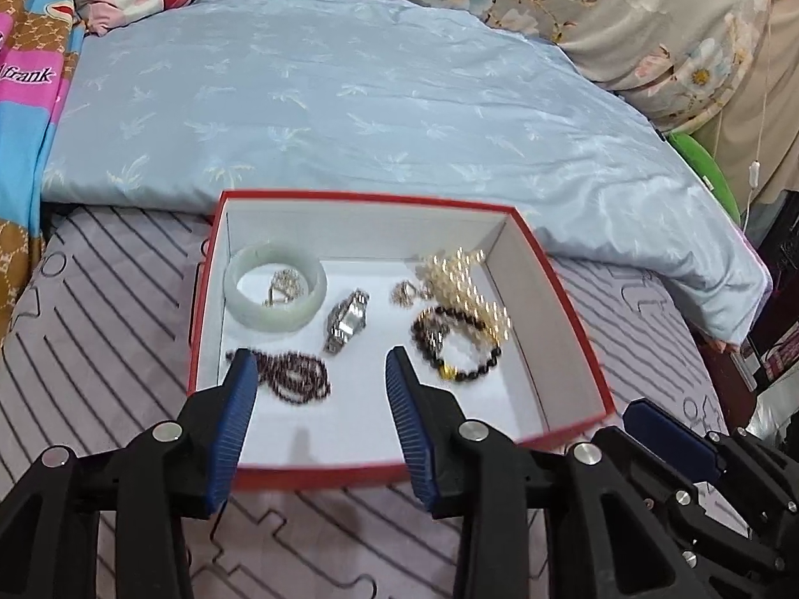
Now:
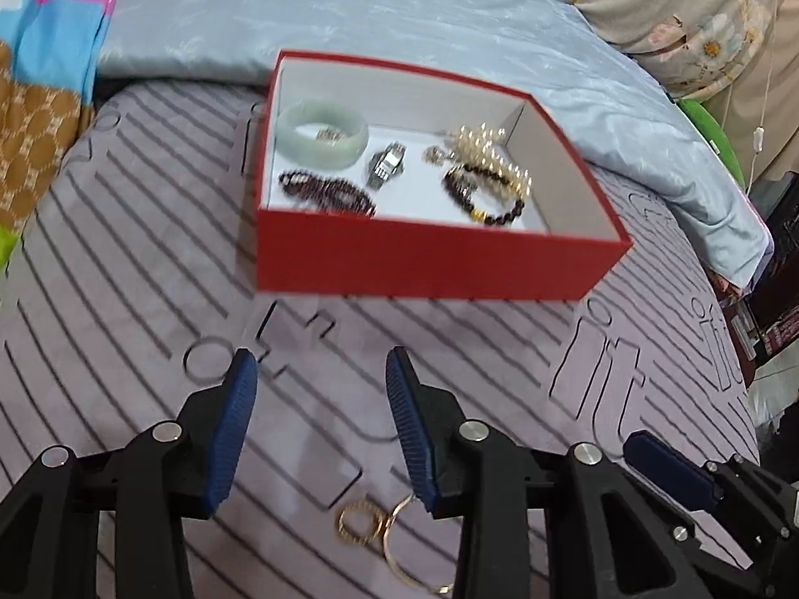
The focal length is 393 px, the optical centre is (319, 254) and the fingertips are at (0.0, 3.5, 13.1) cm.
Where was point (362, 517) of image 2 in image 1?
out of view
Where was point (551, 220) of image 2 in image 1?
[532, 360]
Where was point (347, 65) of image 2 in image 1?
[300, 202]
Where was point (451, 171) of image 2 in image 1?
[420, 315]
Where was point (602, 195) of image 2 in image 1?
[586, 345]
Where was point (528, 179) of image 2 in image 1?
[506, 320]
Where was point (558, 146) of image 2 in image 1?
[543, 277]
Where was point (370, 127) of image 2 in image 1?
[330, 266]
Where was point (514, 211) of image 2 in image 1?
[490, 361]
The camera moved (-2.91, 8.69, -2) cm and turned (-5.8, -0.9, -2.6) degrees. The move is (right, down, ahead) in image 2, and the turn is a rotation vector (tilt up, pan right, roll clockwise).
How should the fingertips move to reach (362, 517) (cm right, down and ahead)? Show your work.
Match in image 1: out of view, so can't triangulate
Depth by eye ≈ 15.0 cm
Right of the camera ≈ 2.0 cm
Down from the camera ≈ 12.1 cm
Offset = (right, down, depth) - fingertips = (2.0, 12.1, 15.0) - (0.0, 3.5, 13.1) = (2.0, 8.6, 1.9) cm
Would closing now pinch that exact spot? no
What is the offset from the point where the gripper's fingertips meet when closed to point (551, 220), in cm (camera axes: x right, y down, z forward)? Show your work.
Match in image 1: (532, 360)
Lens distortion: too large to triangulate
Depth by eye ≈ 27.9 cm
Right of the camera ≈ 19.0 cm
Down from the camera ≈ -2.8 cm
Offset = (right, down, depth) - fingertips = (19.0, -2.8, 27.9) - (0.0, 3.5, 13.1) = (19.0, -6.3, 14.8) cm
Would closing now pinch that exact spot? no
